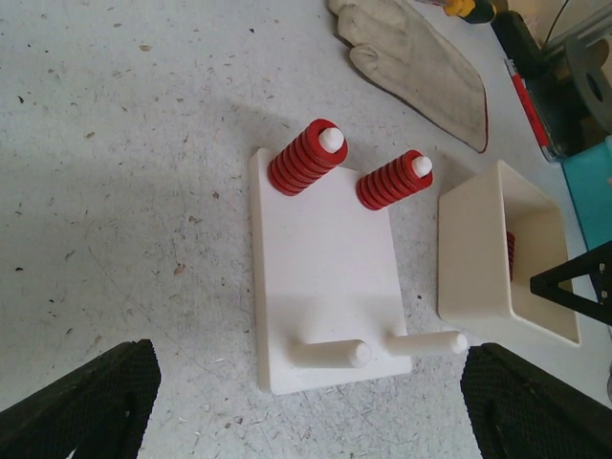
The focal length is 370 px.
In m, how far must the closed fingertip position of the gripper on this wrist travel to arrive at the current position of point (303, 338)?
0.141

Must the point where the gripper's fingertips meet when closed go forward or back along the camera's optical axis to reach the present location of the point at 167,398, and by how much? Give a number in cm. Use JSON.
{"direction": "forward", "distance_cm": 9.7}

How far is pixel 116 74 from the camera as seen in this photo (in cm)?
22.9

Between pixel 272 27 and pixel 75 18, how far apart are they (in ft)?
0.506

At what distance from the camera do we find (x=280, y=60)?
0.315m

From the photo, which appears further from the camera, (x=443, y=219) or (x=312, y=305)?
(x=443, y=219)

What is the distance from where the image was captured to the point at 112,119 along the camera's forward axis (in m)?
0.219

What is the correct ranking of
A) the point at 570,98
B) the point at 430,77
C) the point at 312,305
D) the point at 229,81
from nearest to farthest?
1. the point at 312,305
2. the point at 229,81
3. the point at 430,77
4. the point at 570,98

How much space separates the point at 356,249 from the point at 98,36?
0.718 ft

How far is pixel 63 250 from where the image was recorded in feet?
0.607

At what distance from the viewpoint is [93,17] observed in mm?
231

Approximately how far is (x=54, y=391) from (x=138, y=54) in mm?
237

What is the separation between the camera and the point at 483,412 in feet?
0.277

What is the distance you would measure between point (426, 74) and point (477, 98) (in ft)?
0.324

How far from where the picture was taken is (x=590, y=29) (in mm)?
710

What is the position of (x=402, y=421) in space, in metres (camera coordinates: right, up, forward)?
(0.067, -0.140, 0.276)

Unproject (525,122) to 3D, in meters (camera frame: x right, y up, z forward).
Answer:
(0.339, 0.176, 0.586)

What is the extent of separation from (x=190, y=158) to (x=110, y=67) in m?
0.072

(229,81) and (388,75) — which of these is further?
(388,75)

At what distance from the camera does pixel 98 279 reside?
190 millimetres

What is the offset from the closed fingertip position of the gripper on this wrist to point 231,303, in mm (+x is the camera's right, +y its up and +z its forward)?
(-50, -9, 132)

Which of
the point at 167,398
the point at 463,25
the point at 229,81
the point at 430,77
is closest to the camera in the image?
the point at 167,398

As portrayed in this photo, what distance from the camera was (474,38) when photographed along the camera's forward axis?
567 mm

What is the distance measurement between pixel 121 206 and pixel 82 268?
40mm

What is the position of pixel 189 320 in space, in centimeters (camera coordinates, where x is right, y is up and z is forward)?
(-6.9, -4.9, 21.1)

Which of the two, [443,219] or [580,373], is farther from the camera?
[580,373]

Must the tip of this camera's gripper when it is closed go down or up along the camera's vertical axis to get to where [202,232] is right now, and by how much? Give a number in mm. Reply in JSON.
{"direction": "up", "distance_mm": 34}
